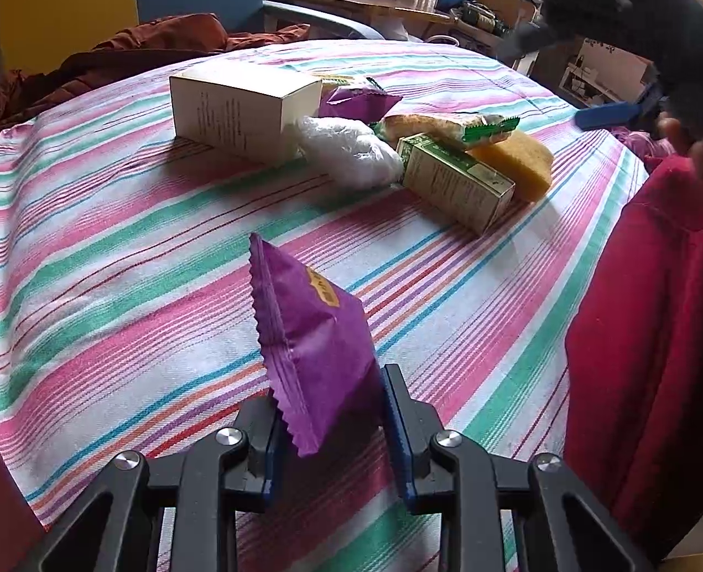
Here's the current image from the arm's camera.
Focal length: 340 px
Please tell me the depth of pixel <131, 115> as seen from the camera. 9.0 inches
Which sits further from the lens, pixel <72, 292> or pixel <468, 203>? Pixel <468, 203>
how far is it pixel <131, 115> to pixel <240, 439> 11.7 inches
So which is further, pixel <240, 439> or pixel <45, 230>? Pixel <45, 230>
